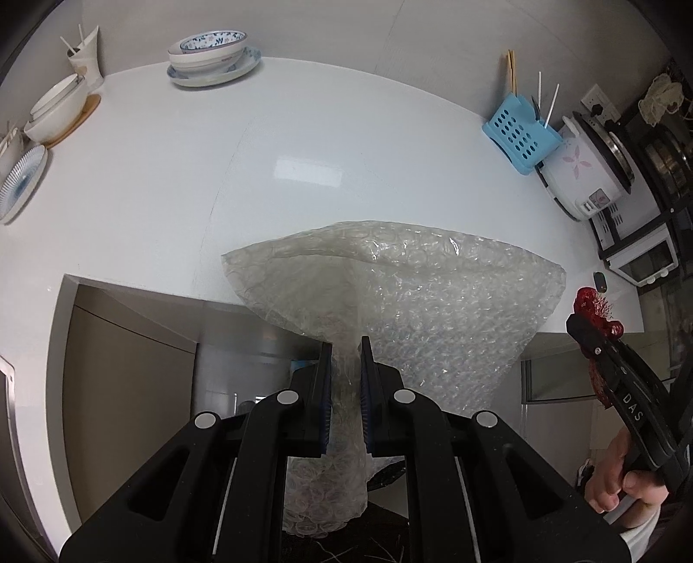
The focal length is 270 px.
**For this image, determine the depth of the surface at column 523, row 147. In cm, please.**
Its depth is about 43 cm.

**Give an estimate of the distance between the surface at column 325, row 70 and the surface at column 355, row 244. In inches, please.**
The distance is about 21 in.

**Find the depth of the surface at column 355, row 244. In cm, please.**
About 14 cm from the camera.

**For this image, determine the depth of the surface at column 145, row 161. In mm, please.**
About 270 mm from the camera.

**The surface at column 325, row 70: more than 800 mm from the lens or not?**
No.

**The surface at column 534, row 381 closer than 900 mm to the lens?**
No.

